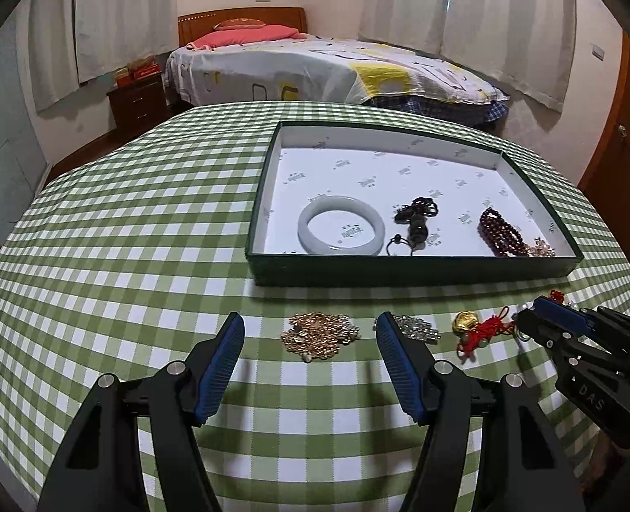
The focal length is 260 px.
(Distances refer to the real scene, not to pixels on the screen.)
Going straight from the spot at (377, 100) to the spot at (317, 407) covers 63.7 cm.
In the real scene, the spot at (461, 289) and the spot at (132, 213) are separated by 31.3 cm, point to point.
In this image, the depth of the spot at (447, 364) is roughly 7.4 cm.
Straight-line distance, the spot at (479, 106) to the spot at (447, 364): 136.9 cm.
